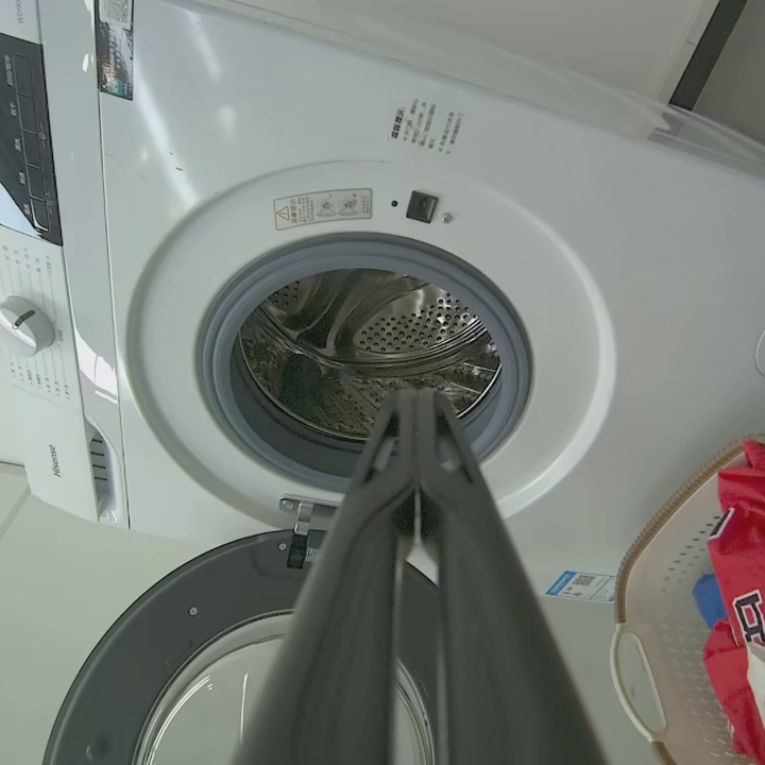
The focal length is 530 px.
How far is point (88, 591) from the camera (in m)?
1.384
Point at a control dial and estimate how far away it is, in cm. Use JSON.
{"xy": [29, 333], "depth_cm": 47.8}
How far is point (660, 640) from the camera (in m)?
0.577
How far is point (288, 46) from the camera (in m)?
0.339
